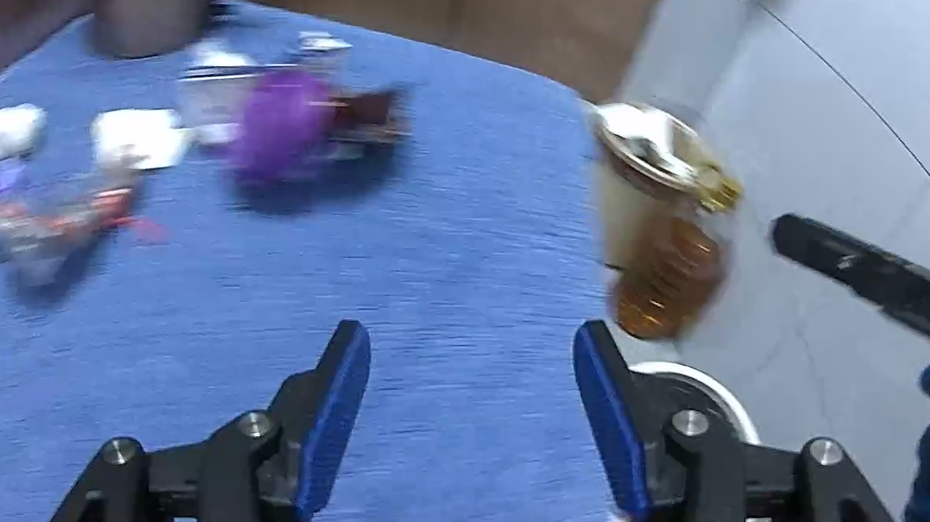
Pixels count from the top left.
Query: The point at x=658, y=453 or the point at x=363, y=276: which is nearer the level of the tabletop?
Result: point at x=363, y=276
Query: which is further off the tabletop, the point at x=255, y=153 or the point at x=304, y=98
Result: point at x=304, y=98
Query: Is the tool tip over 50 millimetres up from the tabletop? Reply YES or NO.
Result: YES.
